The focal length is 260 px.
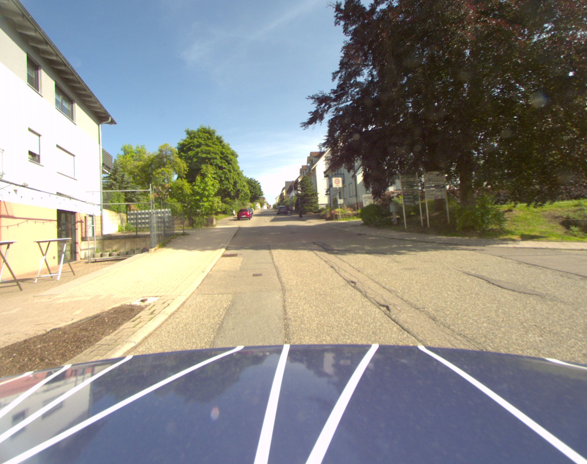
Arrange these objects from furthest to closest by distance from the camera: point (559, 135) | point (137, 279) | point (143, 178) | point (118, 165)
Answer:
point (143, 178), point (118, 165), point (559, 135), point (137, 279)

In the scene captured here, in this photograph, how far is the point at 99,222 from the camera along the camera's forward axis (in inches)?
617

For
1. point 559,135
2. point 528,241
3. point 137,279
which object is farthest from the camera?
point 528,241

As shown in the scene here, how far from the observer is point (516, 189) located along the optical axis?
418 inches

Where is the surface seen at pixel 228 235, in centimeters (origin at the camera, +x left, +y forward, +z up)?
(392, 1557, -16)

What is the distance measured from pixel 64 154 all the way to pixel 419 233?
17.1 metres

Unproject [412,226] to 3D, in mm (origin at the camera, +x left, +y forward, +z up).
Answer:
(-6241, 13970, 335)

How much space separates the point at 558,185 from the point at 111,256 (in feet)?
57.4

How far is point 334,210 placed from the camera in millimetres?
24141

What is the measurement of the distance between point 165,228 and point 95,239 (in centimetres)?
442

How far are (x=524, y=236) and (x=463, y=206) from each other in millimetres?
3551

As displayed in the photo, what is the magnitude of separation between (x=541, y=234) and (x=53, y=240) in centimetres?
1970

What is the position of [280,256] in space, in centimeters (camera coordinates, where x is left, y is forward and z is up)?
(47, 887, -80)

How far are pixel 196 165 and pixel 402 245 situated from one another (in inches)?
928

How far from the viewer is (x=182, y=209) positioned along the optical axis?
2475 cm

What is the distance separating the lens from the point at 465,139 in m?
9.10

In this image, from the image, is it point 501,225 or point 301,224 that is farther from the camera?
point 301,224

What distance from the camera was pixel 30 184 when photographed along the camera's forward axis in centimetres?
935

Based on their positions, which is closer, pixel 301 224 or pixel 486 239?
pixel 486 239

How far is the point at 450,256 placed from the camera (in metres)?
8.00

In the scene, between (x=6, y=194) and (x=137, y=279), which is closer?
(x=137, y=279)

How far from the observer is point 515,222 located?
11798 millimetres

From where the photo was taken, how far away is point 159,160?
902 inches
